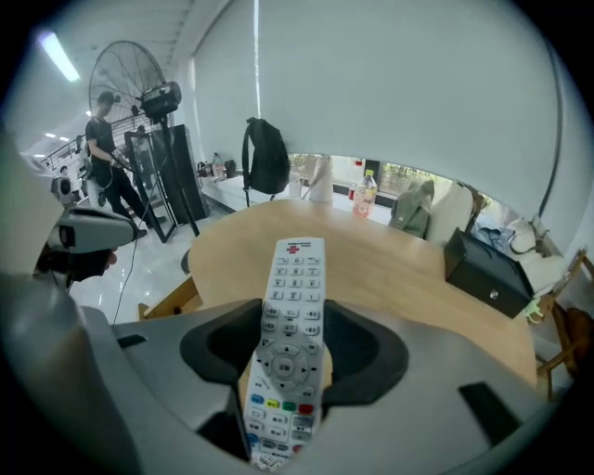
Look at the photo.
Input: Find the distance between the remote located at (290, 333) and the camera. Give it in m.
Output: 0.086 m.
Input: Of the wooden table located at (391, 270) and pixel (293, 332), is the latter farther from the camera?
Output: No.
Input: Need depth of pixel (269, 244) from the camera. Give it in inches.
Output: 13.9 in.
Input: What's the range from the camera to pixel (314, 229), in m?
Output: 0.408 m.
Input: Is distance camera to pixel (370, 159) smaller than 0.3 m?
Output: No.
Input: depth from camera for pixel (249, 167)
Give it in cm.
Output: 93.4 cm.
